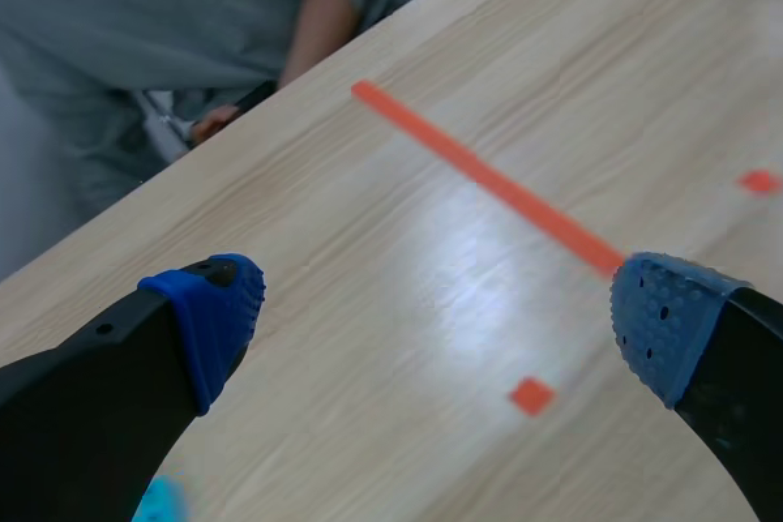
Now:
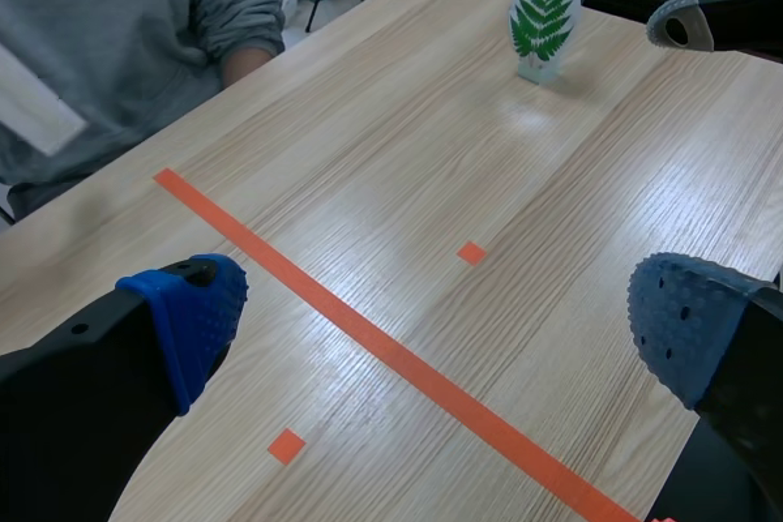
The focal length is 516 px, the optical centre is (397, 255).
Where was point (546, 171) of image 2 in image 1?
out of view
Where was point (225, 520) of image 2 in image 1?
[461, 472]
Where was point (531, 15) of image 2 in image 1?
out of view
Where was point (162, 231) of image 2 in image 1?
[363, 146]
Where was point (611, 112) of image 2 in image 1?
out of view
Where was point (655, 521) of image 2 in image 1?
out of view
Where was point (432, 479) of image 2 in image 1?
hidden
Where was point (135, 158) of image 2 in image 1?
[328, 69]
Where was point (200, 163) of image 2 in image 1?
[399, 74]
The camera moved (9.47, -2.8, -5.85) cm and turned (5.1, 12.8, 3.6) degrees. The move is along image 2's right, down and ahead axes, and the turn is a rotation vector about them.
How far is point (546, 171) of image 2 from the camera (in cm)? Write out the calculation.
Match in image 1: out of view, so can't triangulate
Depth by eye ≈ 50.2 cm
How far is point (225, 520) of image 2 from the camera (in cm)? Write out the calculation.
Match in image 1: (461, 472)
Lens distortion: small
Corrected for the turn = (461, 472) rotated by (-5.1, -12.8, -3.6) degrees = (361, 526)
Disparity in x = 361 − 225 = 136 px
Pixels from centre = 361 − 397 = -36 px
Depth = (focal length × move right − pixels from centre × move ahead) ÷ disparity = (516 × 9.47 − (-36) × (-5.85)) ÷ 136 = (4886.52 − 210.6) ÷ 136 = 4675.92 ÷ 136 = 34.4 cm
